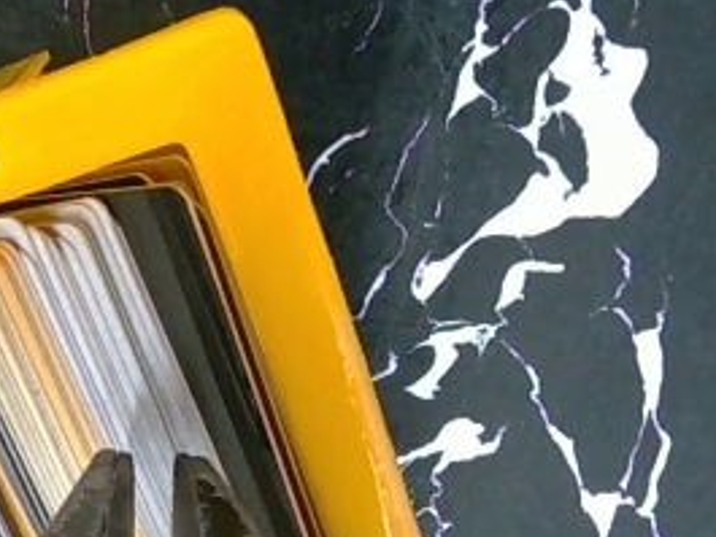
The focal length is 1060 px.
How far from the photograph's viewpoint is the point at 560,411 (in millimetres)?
213

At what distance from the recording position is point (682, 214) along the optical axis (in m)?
0.207

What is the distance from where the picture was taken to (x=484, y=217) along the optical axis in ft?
0.655

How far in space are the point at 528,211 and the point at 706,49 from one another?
0.040 metres

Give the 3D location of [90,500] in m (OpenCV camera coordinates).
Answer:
(-0.031, 0.027, 0.118)

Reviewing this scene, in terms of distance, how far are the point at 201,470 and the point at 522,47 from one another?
100 millimetres

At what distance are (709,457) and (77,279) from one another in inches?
5.26

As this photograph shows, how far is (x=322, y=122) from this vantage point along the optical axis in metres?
0.189

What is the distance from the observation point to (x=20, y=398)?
16.3cm

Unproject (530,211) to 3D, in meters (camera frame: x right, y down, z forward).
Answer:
(0.030, -0.010, 0.201)

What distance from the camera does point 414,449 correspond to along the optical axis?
0.687 ft

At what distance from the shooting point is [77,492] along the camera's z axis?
122 millimetres

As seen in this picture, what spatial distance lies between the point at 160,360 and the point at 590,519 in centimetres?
10.3

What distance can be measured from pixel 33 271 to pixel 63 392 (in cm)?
2.1

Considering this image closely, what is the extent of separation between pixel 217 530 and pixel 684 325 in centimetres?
12.9

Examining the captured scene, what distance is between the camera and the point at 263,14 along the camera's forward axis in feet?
0.597

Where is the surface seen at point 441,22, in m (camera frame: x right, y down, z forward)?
(0.013, -0.042, 0.189)

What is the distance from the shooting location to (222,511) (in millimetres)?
116
